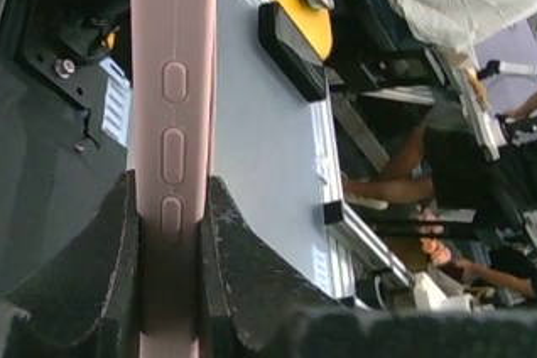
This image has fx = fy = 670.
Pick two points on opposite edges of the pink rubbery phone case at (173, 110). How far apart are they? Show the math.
True size ≈ 1.2 cm
Edges: (134, 110), (211, 110)
Apparent size = 211 − 134 = 77 px
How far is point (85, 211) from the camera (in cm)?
42.9
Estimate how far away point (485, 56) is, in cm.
326.2
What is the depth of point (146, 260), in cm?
11.6
